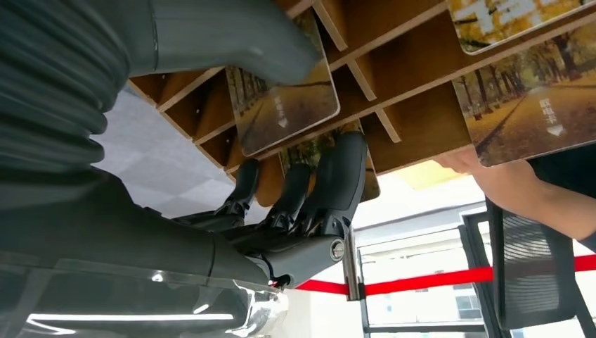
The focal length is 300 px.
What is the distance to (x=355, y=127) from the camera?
5.26 inches

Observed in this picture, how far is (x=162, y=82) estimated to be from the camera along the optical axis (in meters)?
0.144

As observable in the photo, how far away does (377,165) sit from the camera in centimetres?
13.1

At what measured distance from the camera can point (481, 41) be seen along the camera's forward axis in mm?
80

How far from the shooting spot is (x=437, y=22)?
108 mm

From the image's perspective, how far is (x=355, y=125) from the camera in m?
0.134

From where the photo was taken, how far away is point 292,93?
110 mm

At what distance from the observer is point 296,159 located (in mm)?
152

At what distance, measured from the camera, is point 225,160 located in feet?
0.530
